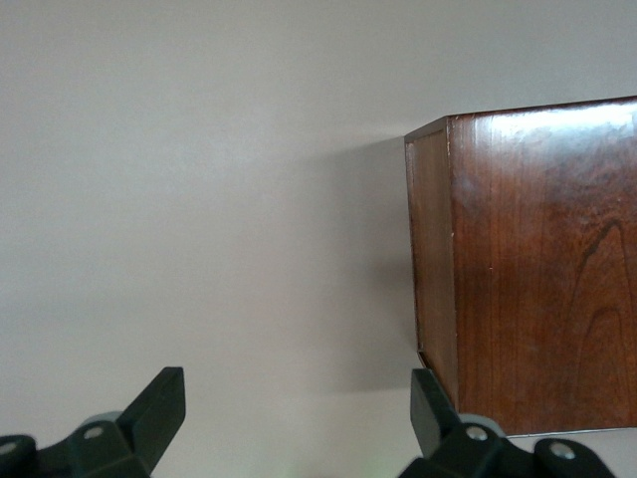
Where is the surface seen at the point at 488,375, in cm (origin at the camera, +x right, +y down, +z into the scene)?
(17.6, 14.0, 40.5)

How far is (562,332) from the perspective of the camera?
0.39m

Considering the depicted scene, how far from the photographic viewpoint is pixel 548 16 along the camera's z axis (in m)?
0.54

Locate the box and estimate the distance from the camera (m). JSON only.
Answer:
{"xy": [528, 258], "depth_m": 0.381}

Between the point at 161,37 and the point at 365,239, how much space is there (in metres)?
0.42

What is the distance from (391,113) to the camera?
1.851 feet

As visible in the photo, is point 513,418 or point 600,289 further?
point 513,418

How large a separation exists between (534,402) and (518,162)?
0.25 meters

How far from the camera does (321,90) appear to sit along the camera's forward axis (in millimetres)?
561

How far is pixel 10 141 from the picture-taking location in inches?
22.93

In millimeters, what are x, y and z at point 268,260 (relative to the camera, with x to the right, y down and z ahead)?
(-84, 27, 607)

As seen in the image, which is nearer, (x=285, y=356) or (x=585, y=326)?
(x=585, y=326)

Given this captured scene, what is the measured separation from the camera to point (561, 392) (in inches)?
15.92

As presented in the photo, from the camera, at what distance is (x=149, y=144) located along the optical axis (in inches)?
22.81

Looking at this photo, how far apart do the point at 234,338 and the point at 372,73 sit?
46.1cm

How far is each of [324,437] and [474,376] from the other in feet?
1.16

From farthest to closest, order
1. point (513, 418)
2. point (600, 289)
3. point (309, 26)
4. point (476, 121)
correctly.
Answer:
point (309, 26) → point (513, 418) → point (600, 289) → point (476, 121)

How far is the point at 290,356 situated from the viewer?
24.96 inches
